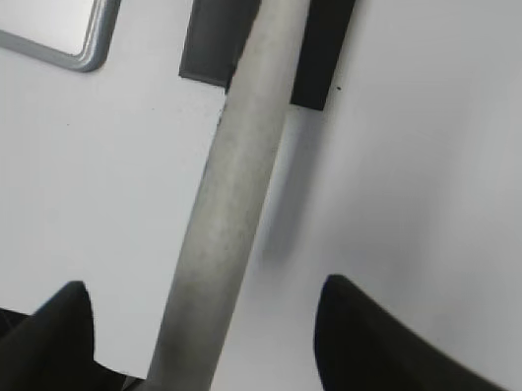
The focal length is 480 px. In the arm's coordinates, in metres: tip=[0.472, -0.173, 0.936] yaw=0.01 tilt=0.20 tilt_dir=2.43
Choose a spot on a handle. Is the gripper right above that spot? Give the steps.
Handle: at (225, 209)
Spot straight below the gripper: (207, 310)
Error right in the image ≈ 0.004 m
Error up in the image ≈ 0.026 m
Image right, in the arm's axes = (cos(yaw), sin(yaw)) = (cos(0.01), sin(0.01)) = (1.000, 0.010)
Image up, in the arm's axes = (-sin(yaw), cos(yaw)) = (-0.010, 1.000)
Move = error right · image right + error up · image up = 0.004 · (1.000, 0.010) + 0.026 · (-0.010, 1.000) = (0.004, 0.026) m
New position = tip + move = (0.472, -0.173) + (0.004, 0.026) = (0.476, -0.147) m
Distance to move = √(0.004² + 0.026²) = 0.026 m
Lined up (within 0.02 m)? 0.026 ≥ 0.02, so no
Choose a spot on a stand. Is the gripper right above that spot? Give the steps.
Stand: at (219, 36)
Spot straight below the gripper: (207, 310)
Error right in the image ≈ -0.013 m, ignoring height (the point only appears right of the landing spot because of the viewpoint)
Error up in the image ≈ 0.075 m
Image right, in the arm's axes = (cos(yaw), sin(yaw)) = (cos(0.01), sin(0.01)) = (1.000, 0.010)
Image up, in the arm's axes = (-sin(yaw), cos(yaw)) = (-0.010, 1.000)
Move = error right · image right + error up · image up = -0.013 · (1.000, 0.010) + 0.075 · (-0.010, 1.000) = (-0.014, 0.075) m
New position = tip + move = (0.472, -0.173) + (-0.014, 0.075) = (0.458, -0.098) m
Distance to move = √((-0.014)² + 0.075²) = 0.076 m
Lined up (within 0.02 m)? 0.076 ≥ 0.02, so no
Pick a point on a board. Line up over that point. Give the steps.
Board: at (80, 52)
Spot straight below the gripper: (207, 310)
Error right in the image ≈ -0.085 m
Error up in the image ≈ 0.067 m
Image right, in the arm's axes = (cos(yaw), sin(yaw)) = (cos(0.01), sin(0.01)) = (1.000, 0.010)
Image up, in the arm's axes = (-sin(yaw), cos(yaw)) = (-0.010, 1.000)
Move = error right · image right + error up · image up = -0.085 · (1.000, 0.010) + 0.067 · (-0.010, 1.000) = (-0.086, 0.066) m
New position = tip + move = (0.472, -0.173) + (-0.086, 0.066) = (0.386, -0.107) m
Distance to move = √((-0.086)² + 0.066²) = 0.108 m
Lined up before moving (within 0.02 m)? 0.108 ≥ 0.02, so no
